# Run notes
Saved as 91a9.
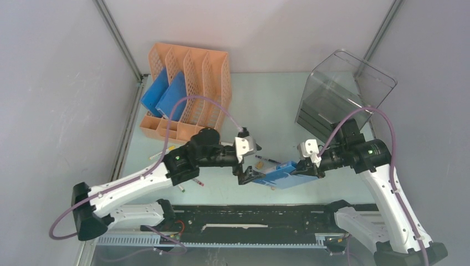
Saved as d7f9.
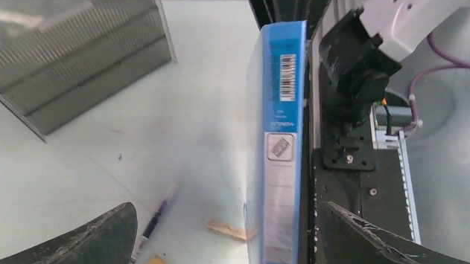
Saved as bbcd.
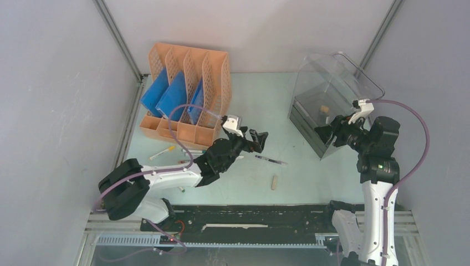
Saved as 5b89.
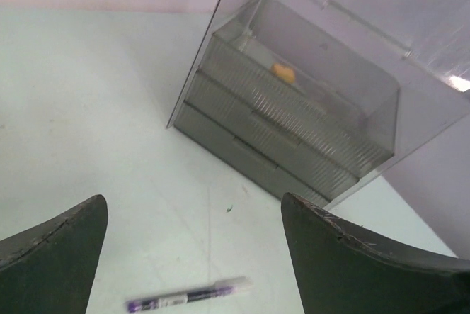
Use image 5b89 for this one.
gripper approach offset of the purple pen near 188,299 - 1.0 cm
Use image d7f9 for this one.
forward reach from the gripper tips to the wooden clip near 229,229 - 11.5 cm
